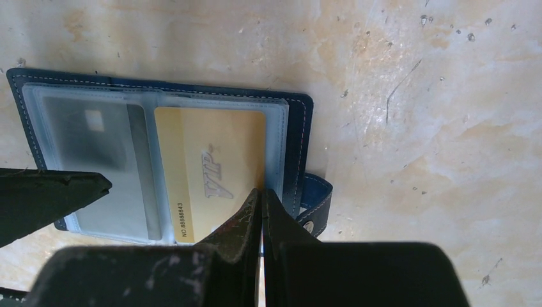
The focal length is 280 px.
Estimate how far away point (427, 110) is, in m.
0.127
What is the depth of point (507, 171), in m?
0.135
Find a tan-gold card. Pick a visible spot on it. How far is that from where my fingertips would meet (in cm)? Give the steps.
Where the fingertips would meet: at (263, 193), depth ≈ 14.9 cm
Tan-gold card: at (211, 140), depth ≈ 13.7 cm
Ahead = object depth - fingertip depth = 13.7 - 14.9 = -1.2 cm
Right of the fingertips ≈ -2.5 cm
Down from the fingertips ≈ -2.8 cm
Distance = sqrt(ahead^2 + right^2 + down^2) = sqrt((-1.2)^2 + (-2.5)^2 + (-2.8)^2) = 3.9 cm
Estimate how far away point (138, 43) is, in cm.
13.1
